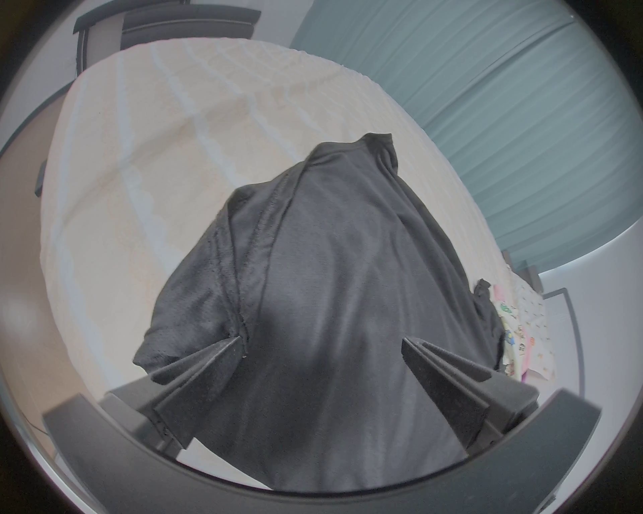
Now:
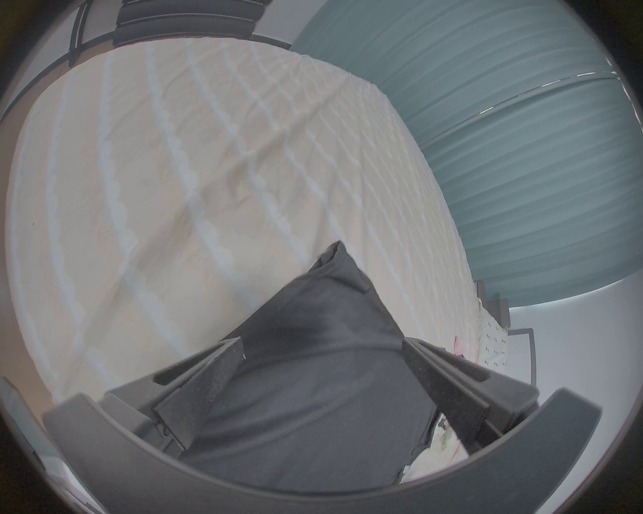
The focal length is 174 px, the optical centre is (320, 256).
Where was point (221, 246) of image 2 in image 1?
[270, 124]
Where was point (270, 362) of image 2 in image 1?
[318, 201]
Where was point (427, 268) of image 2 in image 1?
[448, 204]
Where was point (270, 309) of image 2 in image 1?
[313, 162]
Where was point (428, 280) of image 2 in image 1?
[452, 214]
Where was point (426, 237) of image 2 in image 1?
[440, 181]
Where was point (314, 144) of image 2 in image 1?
[326, 96]
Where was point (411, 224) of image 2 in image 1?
[423, 165]
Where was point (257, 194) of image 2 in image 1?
[293, 107]
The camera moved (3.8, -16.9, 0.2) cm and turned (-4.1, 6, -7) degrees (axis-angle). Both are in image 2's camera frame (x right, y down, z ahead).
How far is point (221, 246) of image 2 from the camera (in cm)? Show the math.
Same point in image 1: (270, 124)
Lens distortion: too large to triangulate
Estimated depth: about 15.4 cm
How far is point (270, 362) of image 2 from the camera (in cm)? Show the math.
Same point in image 1: (318, 201)
Lens distortion: too large to triangulate
Estimated depth: about 15.2 cm
